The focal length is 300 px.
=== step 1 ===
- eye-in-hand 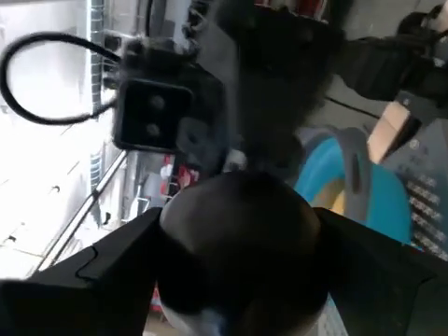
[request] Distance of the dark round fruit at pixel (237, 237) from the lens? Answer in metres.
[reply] 0.08
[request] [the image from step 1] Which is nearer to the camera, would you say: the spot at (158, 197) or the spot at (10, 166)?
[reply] spot at (10, 166)
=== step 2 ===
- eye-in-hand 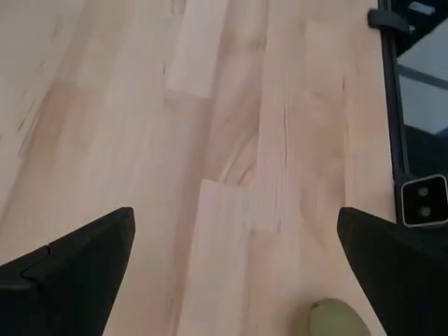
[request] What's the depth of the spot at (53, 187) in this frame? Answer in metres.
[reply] 0.22
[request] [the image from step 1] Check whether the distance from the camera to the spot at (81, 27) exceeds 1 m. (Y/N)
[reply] Y.
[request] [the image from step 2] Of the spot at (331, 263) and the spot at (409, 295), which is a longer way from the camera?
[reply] spot at (331, 263)
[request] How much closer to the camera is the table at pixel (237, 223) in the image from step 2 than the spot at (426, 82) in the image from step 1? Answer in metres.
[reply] 0.19
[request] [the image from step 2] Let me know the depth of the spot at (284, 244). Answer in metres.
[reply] 0.26
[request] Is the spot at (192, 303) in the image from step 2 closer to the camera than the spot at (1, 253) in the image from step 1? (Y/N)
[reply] Y.
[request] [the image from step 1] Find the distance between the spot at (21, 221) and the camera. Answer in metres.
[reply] 3.37
